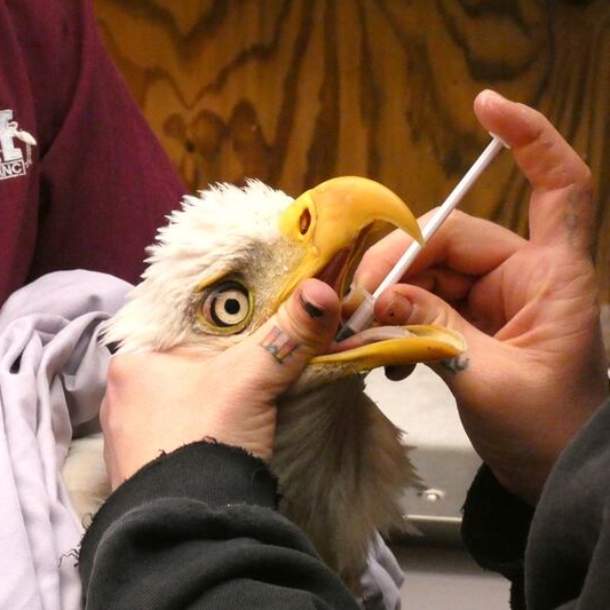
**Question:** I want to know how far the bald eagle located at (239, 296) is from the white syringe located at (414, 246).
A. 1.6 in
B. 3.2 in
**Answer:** B

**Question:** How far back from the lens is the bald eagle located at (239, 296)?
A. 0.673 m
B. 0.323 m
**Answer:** A

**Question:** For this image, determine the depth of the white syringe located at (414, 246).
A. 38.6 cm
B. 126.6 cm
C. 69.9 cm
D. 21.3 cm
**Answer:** C

